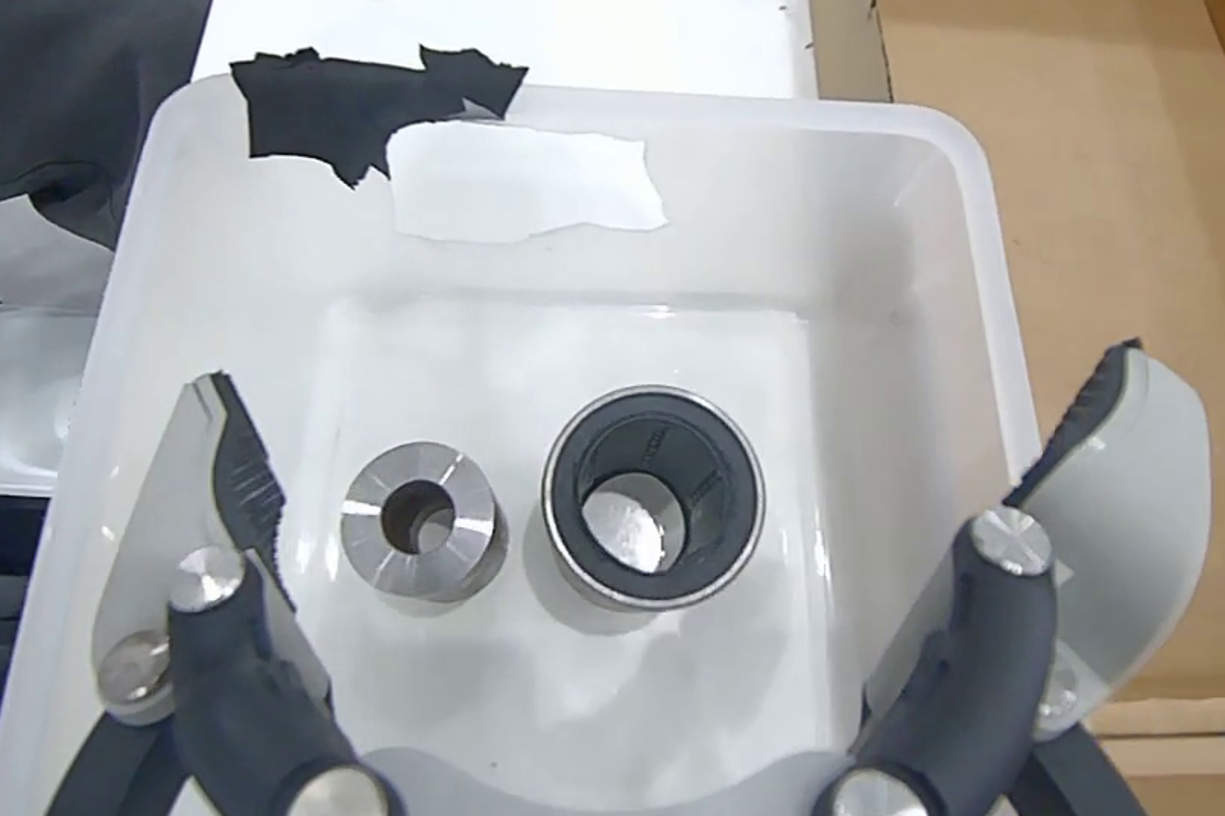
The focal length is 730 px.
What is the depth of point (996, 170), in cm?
29.4
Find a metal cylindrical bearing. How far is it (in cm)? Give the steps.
Location: (426, 532)
Edges: (341, 522), (505, 522)
Apparent span = 505 − 341 = 164 px
Actual span ≈ 4.1 cm
Distance = focal length × actual span / apparent span = 730 × 4.1 / 164 = 18.2 cm
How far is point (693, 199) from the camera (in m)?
0.208
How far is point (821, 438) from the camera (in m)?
0.247
